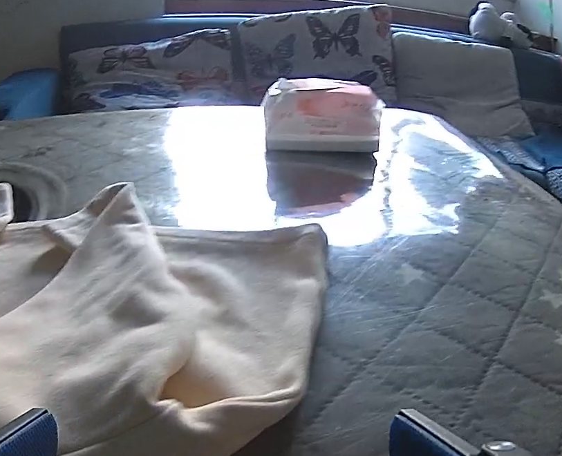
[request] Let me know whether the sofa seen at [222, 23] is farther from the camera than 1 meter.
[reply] Yep.
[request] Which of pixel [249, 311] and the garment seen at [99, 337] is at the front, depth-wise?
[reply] The garment seen at [99, 337] is closer to the camera.
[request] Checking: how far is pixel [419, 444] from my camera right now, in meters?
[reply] It's 0.108 meters away.
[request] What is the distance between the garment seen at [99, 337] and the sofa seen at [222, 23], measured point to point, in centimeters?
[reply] I'd say 187.3 centimeters.
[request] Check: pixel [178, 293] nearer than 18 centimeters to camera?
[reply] Nope.
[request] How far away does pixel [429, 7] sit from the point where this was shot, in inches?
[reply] The depth is 106.1 inches.
